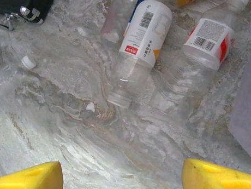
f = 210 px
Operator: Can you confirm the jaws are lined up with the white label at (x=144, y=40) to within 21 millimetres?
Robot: no
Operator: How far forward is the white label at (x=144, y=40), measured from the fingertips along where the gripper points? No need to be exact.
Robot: 0.28 metres
